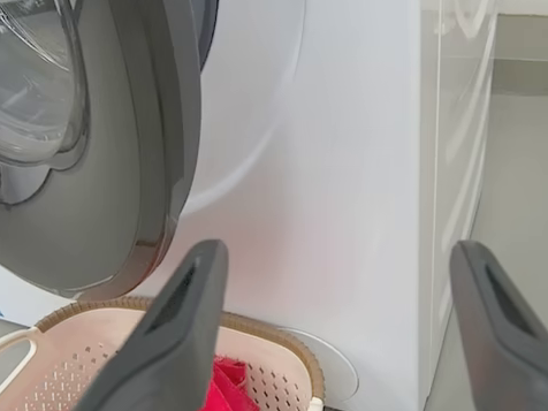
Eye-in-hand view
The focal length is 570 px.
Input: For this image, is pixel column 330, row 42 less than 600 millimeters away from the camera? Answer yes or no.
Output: yes
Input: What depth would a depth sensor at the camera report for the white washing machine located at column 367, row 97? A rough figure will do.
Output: about 354 millimeters
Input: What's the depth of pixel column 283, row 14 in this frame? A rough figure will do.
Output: about 366 millimeters
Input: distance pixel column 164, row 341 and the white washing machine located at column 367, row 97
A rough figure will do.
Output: about 293 millimeters
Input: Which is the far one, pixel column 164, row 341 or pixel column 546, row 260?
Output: pixel column 546, row 260
